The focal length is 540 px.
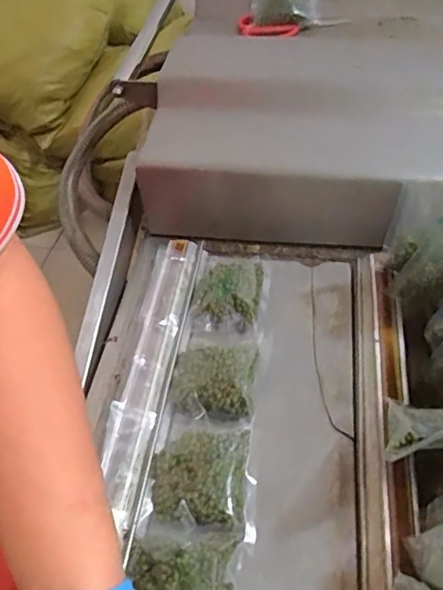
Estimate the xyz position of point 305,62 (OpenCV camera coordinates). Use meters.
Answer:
(0.117, -0.324, 0.747)

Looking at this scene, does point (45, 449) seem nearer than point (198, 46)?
Yes

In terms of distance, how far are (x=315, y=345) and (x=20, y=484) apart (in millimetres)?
323

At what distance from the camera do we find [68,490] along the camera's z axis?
29.9 cm

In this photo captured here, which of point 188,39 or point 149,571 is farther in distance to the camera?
point 188,39

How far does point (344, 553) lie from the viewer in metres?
0.405

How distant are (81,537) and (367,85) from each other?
64.2 centimetres

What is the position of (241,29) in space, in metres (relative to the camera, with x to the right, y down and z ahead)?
(0.031, -0.404, 0.820)

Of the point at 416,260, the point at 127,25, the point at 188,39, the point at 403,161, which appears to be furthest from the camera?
the point at 127,25

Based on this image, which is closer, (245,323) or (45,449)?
(45,449)

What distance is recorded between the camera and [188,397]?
48.6 centimetres

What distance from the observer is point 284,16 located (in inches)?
33.21

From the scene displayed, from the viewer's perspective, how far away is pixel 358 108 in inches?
29.20

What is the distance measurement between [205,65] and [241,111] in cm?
23.5

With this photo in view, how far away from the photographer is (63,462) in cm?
30.3

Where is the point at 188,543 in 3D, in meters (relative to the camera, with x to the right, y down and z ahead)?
(-0.025, 0.186, 0.402)

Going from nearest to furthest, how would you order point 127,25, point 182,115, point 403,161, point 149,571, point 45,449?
point 45,449
point 149,571
point 182,115
point 403,161
point 127,25

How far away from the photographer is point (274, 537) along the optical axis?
41.4 centimetres

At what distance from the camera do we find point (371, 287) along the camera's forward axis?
57.0 centimetres

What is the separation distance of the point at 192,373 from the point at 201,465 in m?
0.091

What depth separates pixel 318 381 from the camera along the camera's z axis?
505mm

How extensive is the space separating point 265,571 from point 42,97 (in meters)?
1.778

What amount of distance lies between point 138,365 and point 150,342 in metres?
0.027
